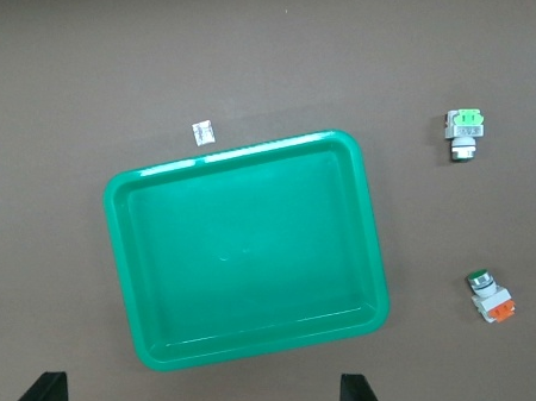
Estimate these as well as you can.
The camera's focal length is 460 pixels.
how wide would u say the green tray is Answer: 33.3 centimeters
